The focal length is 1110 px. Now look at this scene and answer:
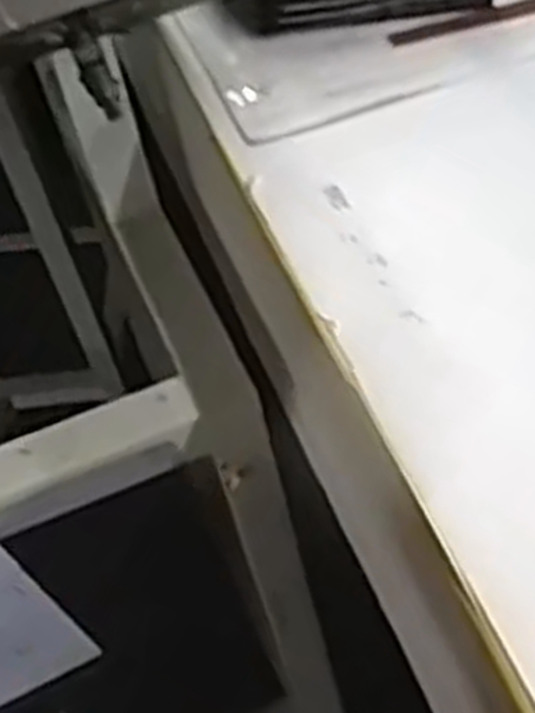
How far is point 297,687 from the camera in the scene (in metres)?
1.024

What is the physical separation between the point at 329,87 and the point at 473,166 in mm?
113

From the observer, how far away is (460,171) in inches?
23.93

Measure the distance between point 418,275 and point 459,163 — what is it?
0.090m

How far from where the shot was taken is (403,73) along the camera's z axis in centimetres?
66.8

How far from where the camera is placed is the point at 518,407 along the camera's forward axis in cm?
51.3

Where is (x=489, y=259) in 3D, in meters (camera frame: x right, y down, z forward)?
(0.114, -0.050, 0.565)

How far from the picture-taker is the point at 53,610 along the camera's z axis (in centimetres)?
72.8

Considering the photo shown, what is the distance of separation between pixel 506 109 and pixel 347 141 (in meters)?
0.093

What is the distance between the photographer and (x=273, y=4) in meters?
0.691

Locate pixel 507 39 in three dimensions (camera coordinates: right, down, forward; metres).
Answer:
(0.147, -0.194, 0.677)

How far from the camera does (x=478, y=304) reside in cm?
54.5

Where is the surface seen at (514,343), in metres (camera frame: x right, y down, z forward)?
(0.120, -0.006, 0.532)

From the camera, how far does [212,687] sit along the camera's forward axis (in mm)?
1027

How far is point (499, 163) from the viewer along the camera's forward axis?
1.990ft
